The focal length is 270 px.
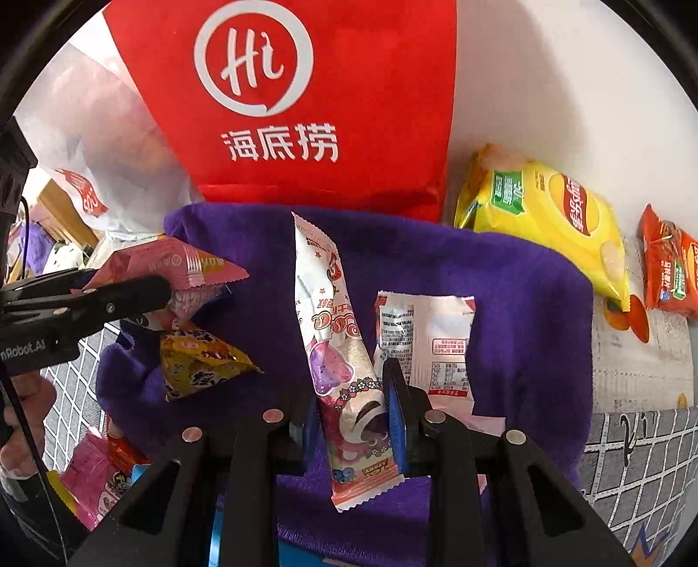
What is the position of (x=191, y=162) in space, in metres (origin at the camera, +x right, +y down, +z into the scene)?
(-0.146, -0.120, 0.187)

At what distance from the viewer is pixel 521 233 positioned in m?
0.162

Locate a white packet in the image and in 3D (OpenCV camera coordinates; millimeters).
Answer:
(427,344), at (42, 27, 148)

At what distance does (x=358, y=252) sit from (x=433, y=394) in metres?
0.110

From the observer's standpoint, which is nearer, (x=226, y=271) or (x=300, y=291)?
(x=300, y=291)

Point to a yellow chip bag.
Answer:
[545, 218]

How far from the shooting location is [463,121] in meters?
0.195

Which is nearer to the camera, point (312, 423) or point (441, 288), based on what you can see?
point (312, 423)

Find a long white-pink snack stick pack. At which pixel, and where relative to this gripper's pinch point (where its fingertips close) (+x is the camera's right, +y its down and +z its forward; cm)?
[335, 348], offset (-0.8, -1.7, -3.2)

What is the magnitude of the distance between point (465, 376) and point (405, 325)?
0.047m

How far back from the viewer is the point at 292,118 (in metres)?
0.134

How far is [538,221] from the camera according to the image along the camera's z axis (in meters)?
0.161

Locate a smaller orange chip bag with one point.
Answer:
[668,270]

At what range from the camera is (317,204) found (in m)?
0.195

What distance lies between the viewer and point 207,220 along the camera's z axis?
0.216 m

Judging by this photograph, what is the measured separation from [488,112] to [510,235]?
12.5 centimetres

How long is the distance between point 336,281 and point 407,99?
0.098 meters

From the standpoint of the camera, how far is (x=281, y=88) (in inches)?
4.56

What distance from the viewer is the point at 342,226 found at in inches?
7.44

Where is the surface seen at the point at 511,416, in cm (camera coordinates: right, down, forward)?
(9.5, 7.2, 13.0)

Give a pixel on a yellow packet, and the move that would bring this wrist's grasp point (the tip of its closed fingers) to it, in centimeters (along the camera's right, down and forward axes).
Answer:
(200,362), offset (-9.0, 0.2, 0.6)

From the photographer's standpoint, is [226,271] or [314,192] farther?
[314,192]
